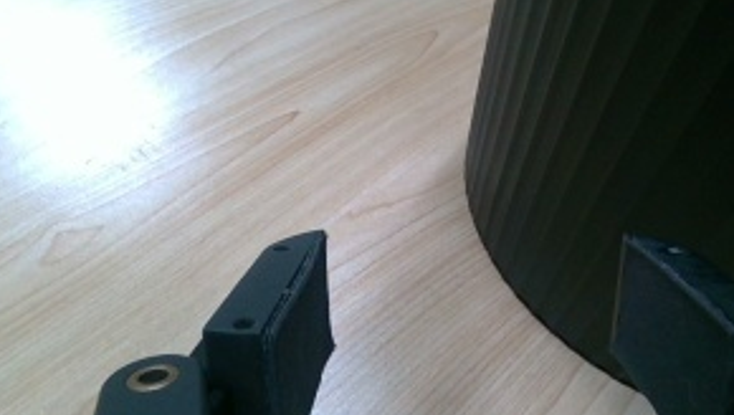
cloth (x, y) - Not in the image
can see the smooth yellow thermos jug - No
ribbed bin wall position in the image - <709, 99>
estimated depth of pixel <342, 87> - 26.2 cm
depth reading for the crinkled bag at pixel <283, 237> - Can't see any crinkled bag
